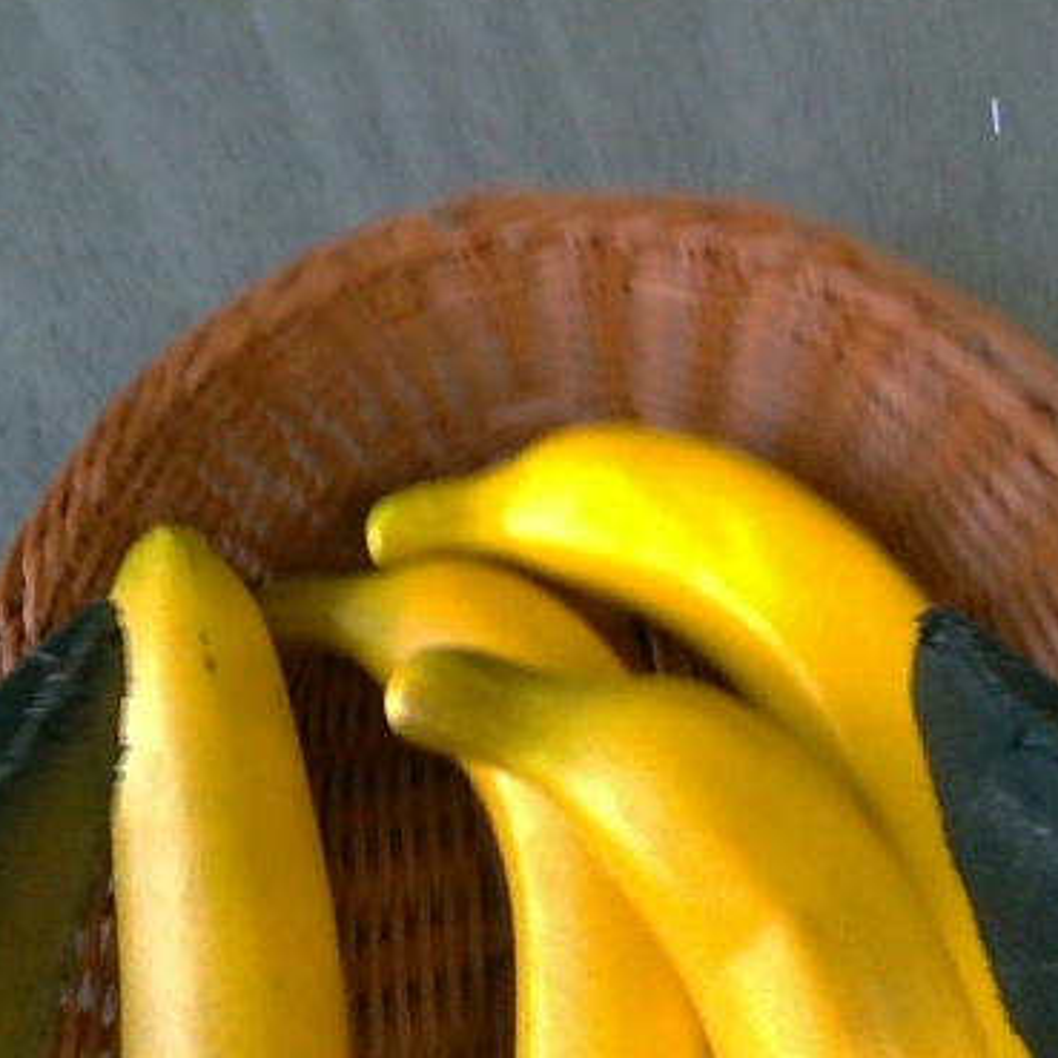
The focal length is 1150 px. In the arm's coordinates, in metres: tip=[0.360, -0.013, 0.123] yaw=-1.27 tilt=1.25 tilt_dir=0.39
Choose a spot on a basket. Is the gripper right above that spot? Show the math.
Basket: pixel (457, 328)
Spot straight below the gripper: (646, 977)
Offset right in the picture: about -0.029 m
Offset up in the picture: about 0.148 m
Picture right, in the arm's axes = (cos(yaw), sin(yaw)) = (cos(-1.27), sin(-1.27)) = (0.296, -0.955)
Picture up, in the arm's axes = (-sin(yaw), cos(yaw)) = (0.955, 0.296)
Move = offset right * picture right + offset up * picture up = -0.029 * (0.296, -0.955) + 0.148 * (0.955, 0.296) = (0.133, 0.072) m
Target = tip + move = (0.360, -0.013) + (0.133, 0.072) = (0.493, 0.059) m
Distance to move = sqrt(0.133^2 + 0.072^2) = 0.151 m
Lined up (within 0.02 m)? 0.151 >= 0.02, so no
